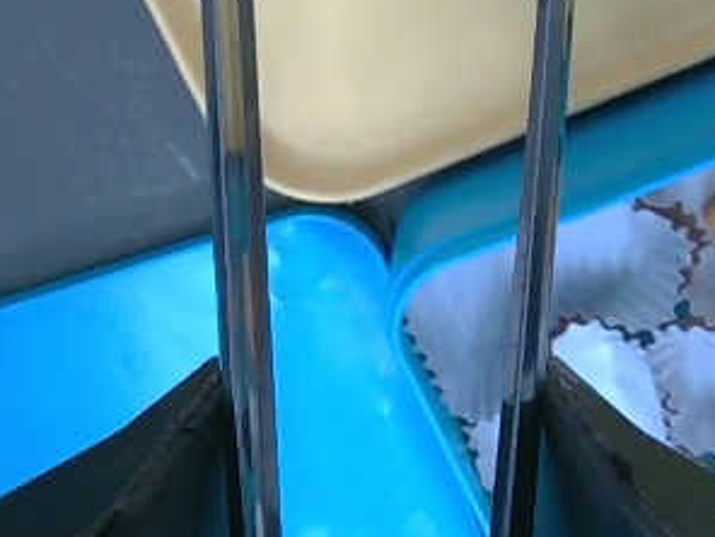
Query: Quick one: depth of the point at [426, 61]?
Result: 25.5 cm
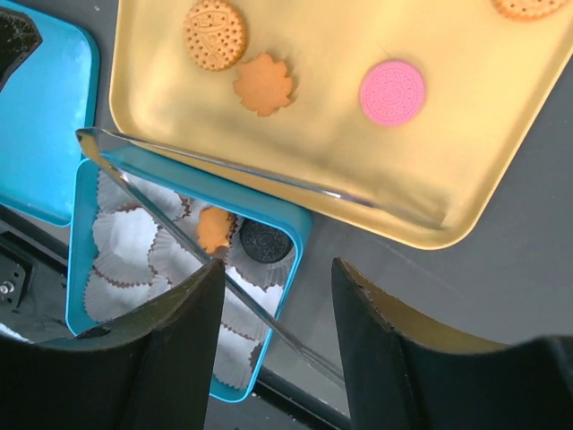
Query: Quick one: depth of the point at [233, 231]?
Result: 28.8 cm
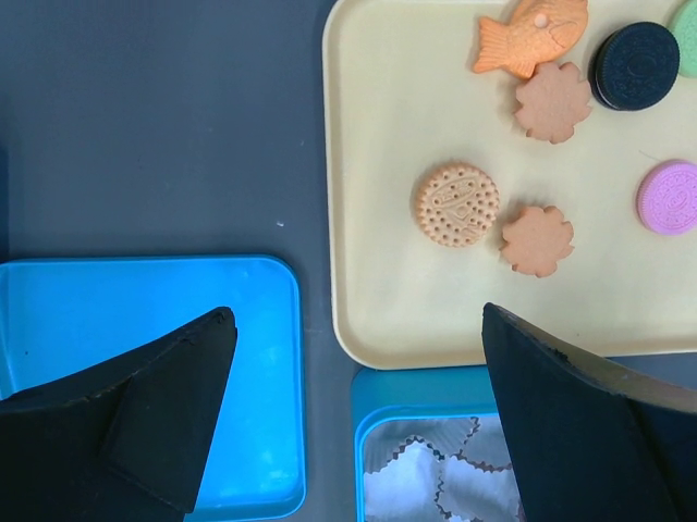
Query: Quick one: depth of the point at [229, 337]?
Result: 14.5 cm
